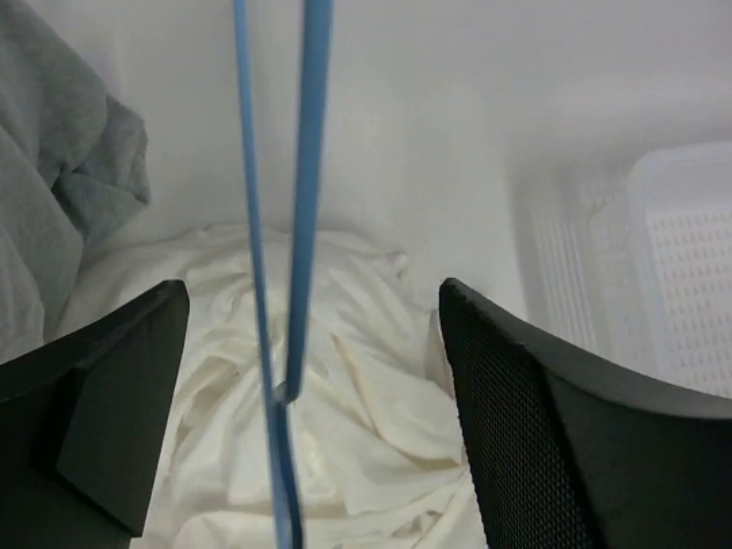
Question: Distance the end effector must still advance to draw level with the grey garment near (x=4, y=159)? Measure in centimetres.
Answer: Estimated 10.4 cm.

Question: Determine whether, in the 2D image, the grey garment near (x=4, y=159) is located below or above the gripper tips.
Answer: The grey garment near (x=4, y=159) appears above the gripper tips in the 2D image.

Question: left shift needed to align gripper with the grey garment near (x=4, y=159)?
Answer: Yes.

